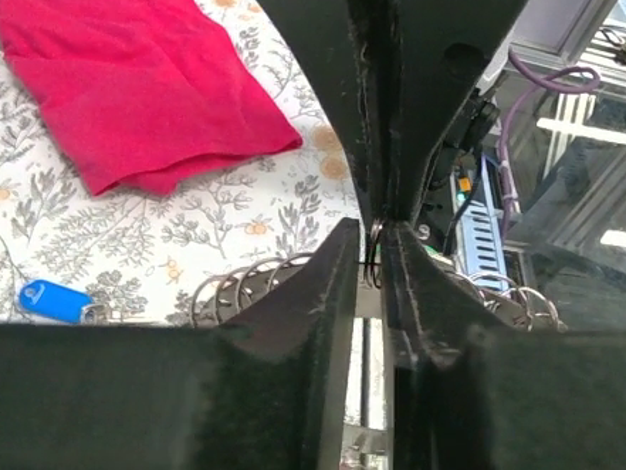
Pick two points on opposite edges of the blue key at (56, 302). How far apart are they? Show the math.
Physical size ≈ 4.3 cm
Opposite edges: (22, 290), (82, 311)
Size in the image = √((82 − 22)² + (311 − 290)²) = 64 px
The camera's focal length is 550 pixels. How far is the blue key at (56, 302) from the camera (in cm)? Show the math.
Distance = focal length × physical size ÷ size in the image = 550 × 4.3 ÷ 64 = 37.0 cm
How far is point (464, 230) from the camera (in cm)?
53.8
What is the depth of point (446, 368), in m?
0.04
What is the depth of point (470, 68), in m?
0.10
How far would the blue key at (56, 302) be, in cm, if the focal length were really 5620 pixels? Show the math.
Distance = focal length × physical size ÷ size in the image = 5620 × 4.3 ÷ 64 = 377.6 cm
